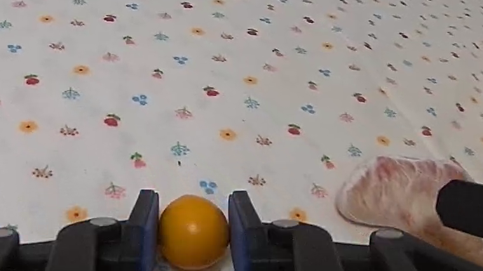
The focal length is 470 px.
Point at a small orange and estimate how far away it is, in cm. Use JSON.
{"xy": [192, 226], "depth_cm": 14.5}
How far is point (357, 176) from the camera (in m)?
0.197
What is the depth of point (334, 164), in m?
0.219
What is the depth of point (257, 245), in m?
0.108
